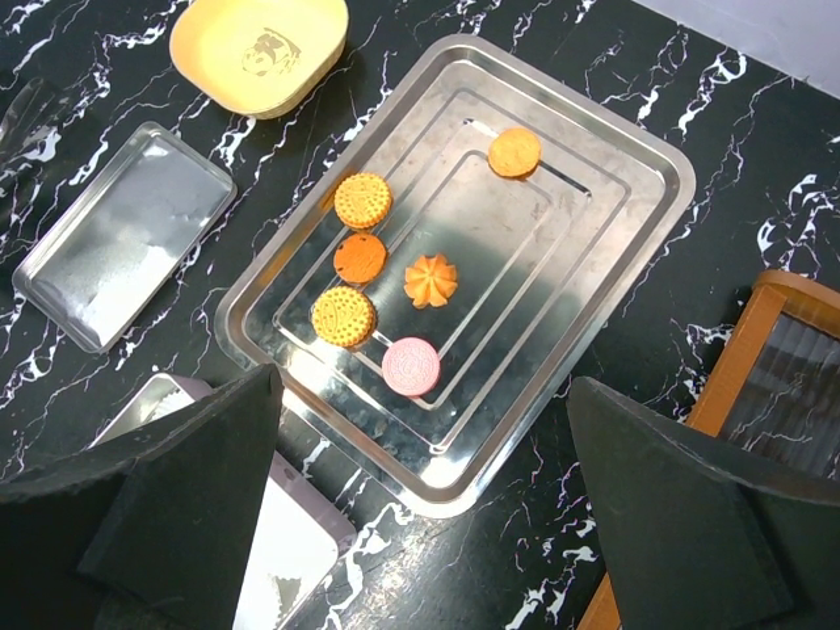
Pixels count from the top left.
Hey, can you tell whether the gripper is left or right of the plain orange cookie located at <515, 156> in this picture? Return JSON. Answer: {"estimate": "left"}
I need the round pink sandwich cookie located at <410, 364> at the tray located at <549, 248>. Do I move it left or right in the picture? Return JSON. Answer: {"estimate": "right"}
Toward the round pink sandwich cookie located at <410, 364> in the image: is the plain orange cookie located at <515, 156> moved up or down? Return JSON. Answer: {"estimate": "down"}
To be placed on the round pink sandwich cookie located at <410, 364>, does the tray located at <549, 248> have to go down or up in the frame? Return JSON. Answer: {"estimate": "down"}
